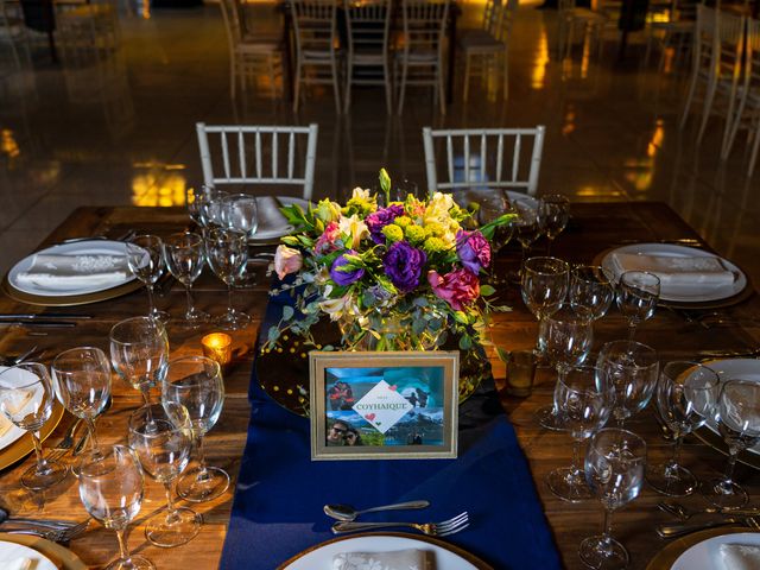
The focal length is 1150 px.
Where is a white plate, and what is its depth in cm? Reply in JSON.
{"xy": [682, 290], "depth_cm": 205.3}
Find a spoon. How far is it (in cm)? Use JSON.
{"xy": [354, 513], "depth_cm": 151.5}
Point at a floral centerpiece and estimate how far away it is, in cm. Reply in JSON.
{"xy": [387, 272], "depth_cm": 153.5}
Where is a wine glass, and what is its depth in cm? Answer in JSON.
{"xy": [203, 417], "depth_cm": 156.3}
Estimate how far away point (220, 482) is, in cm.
157.6
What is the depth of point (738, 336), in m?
1.917
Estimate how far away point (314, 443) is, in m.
1.601
